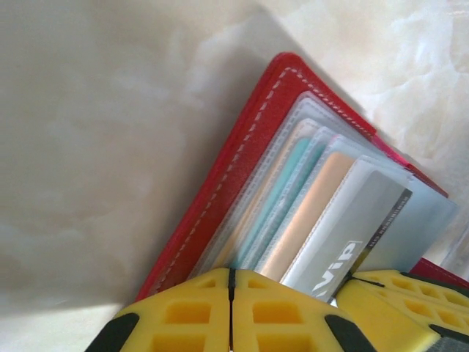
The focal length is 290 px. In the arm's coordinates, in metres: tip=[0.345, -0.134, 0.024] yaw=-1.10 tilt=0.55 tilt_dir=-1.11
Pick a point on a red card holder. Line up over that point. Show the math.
Red card holder: at (287, 77)
Going straight down, the gripper lands at: (215, 263)
Gap right in the picture ≈ 0.015 m
Gap up in the picture ≈ 0.063 m
Picture right, in the arm's axes = (cos(yaw), sin(yaw)) = (cos(-1.10), sin(-1.10)) = (0.454, -0.891)
Picture up, in the arm's axes = (-sin(yaw), cos(yaw)) = (0.891, 0.454)
Move = gap right × picture right + gap up × picture up = 0.015 × (0.454, -0.891) + 0.063 × (0.891, 0.454) = (0.063, 0.015) m
New position = tip + move = (0.345, -0.134) + (0.063, 0.015) = (0.408, -0.119) m
Distance to move = √(0.063² + 0.015²) = 0.065 m
Lined up to begin with (within 0.02 m)? 0.065 ≥ 0.02, so no
